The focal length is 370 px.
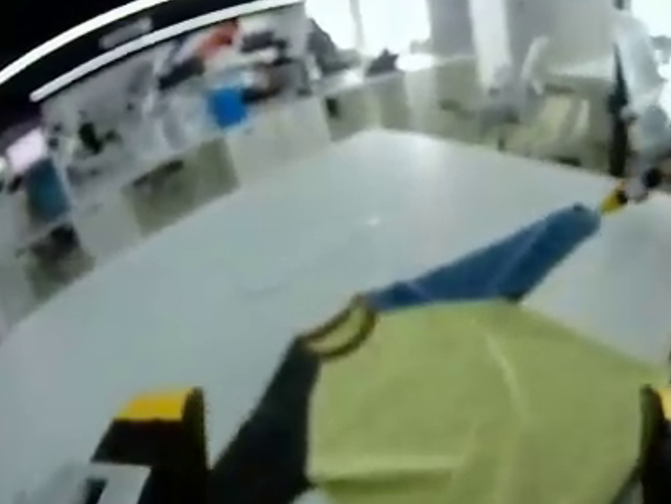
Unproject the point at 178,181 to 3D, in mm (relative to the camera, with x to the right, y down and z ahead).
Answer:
(-1988, -826, 4255)

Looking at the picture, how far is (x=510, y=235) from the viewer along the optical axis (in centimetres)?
59.2

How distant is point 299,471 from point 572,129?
2.50 m

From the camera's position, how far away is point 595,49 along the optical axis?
308.1cm

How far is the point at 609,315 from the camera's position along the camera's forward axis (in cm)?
38.5

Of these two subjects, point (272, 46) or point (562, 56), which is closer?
point (562, 56)

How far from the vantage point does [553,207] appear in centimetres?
62.5

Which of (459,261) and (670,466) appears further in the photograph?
(459,261)

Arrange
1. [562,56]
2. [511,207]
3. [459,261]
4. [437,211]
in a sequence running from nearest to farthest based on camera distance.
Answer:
[459,261] → [511,207] → [437,211] → [562,56]

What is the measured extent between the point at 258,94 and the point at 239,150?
4.301 feet

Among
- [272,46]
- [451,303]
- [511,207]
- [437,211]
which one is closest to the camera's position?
[451,303]

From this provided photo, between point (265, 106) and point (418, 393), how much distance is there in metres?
2.70

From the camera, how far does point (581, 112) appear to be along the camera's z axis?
1.91m

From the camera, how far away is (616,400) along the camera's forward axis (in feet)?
0.95

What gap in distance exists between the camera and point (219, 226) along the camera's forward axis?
94.7 centimetres

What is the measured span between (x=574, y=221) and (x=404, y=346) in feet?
1.30

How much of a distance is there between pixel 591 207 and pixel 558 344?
362 mm

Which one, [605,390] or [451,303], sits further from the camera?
[451,303]

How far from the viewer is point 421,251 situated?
63.0cm

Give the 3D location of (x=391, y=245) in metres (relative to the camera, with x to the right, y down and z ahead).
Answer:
(0.102, -0.011, 0.667)

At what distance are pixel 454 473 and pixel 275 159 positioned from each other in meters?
2.41

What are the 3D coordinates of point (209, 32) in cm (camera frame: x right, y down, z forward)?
(-218.0, -334.1, 486.8)

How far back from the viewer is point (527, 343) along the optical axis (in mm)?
401
